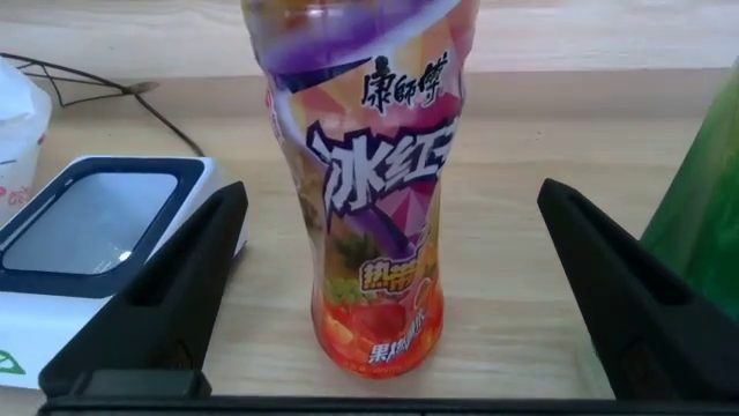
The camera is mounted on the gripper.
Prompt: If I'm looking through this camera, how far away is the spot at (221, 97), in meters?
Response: 0.476 meters

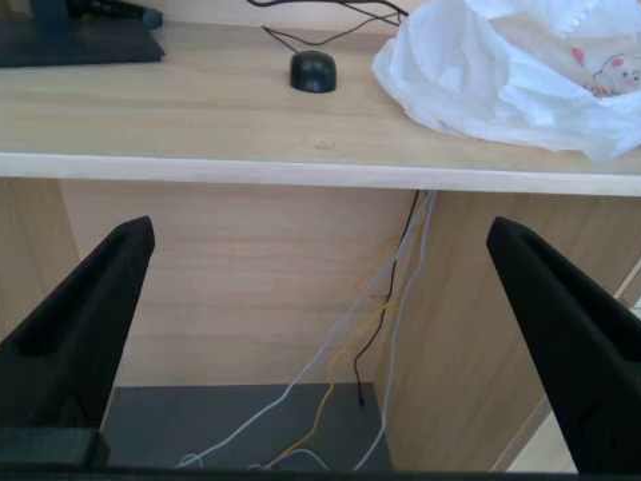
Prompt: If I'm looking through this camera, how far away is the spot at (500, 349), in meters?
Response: 0.710 meters

